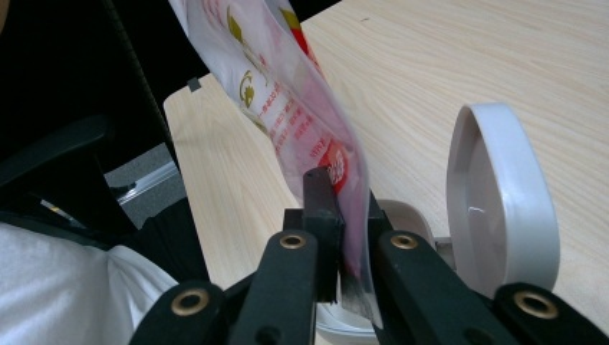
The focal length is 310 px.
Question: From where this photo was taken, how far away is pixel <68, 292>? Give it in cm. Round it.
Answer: 27 cm

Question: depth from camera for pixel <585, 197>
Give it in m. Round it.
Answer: 0.25 m

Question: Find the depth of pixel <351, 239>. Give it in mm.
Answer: 79 mm

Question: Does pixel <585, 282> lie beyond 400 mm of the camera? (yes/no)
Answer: No

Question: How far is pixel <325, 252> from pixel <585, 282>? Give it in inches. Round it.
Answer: 9 in

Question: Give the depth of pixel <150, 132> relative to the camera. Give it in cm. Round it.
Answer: 121 cm

